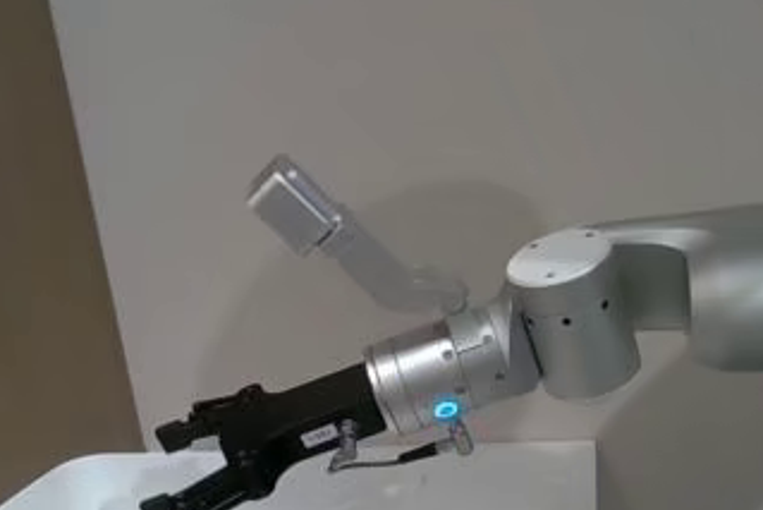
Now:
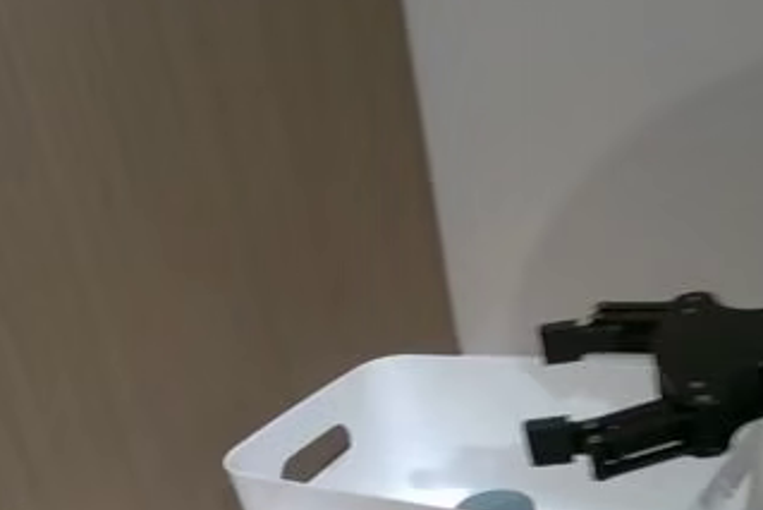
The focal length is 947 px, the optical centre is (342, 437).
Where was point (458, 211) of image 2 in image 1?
[137, 314]
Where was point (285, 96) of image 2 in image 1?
out of view
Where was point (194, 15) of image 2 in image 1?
out of view
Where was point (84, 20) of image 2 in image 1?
out of view
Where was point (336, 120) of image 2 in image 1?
[16, 229]
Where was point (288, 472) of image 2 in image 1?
out of view
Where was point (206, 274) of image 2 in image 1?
out of view
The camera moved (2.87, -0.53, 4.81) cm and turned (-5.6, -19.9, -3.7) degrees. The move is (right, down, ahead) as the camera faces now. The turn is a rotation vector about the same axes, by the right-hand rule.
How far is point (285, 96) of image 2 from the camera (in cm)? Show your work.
Same point in image 1: out of view, so can't triangulate
Estimated depth ≈ 75.6 cm
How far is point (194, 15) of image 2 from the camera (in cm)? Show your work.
Same point in image 1: out of view, so can't triangulate
Estimated depth ≈ 66.9 cm
